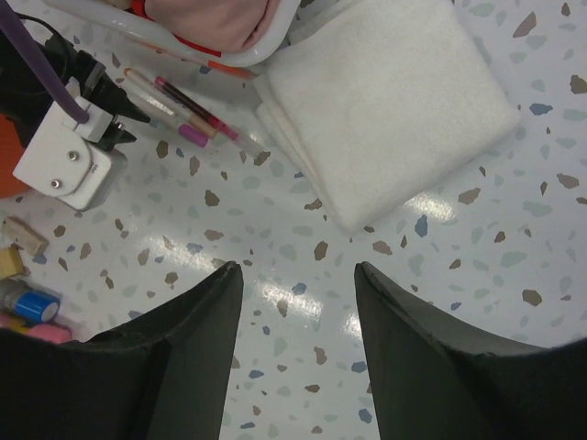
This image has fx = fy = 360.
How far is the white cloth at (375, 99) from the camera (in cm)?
31.8
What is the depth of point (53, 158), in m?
0.206
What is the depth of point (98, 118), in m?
0.199
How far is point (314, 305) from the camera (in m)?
0.373
